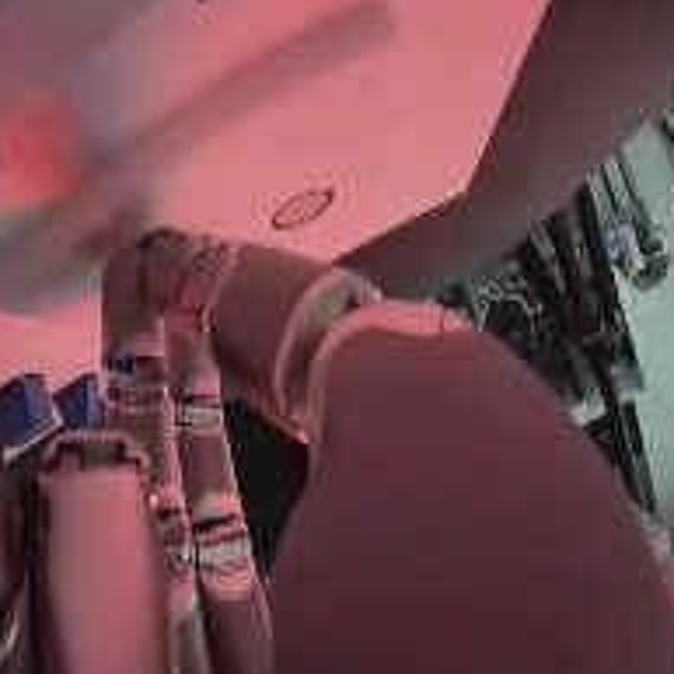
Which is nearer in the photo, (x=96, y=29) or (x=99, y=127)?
(x=96, y=29)

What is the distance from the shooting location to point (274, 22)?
3.32 inches

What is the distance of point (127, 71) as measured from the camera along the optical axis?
2.95 inches

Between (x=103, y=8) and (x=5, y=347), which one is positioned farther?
(x=5, y=347)

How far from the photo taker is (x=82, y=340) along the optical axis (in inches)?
6.25

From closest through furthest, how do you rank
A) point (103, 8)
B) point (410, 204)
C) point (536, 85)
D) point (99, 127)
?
1. point (103, 8)
2. point (99, 127)
3. point (536, 85)
4. point (410, 204)

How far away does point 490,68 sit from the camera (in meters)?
0.141

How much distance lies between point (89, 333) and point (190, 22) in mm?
115

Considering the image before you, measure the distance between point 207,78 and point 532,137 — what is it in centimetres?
19.3

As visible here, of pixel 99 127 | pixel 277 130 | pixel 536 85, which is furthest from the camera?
pixel 536 85

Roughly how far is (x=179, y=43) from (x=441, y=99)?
0.312 ft

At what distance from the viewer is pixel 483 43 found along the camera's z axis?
0.413 feet

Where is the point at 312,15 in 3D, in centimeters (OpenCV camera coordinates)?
(-0.4, -5.2, 8.8)

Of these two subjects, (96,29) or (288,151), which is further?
(288,151)

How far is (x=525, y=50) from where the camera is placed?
140 mm

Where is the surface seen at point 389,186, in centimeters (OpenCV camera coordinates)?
(2.2, -5.1, 19.7)

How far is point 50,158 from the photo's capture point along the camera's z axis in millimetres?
81

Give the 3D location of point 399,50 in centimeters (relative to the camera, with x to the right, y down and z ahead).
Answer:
(1.6, -5.8, 11.4)

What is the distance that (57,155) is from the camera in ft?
0.267

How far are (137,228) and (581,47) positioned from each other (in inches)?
6.34

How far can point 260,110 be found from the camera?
0.102 metres

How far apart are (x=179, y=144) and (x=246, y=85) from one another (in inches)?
0.70

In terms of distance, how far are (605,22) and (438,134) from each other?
7.1 cm
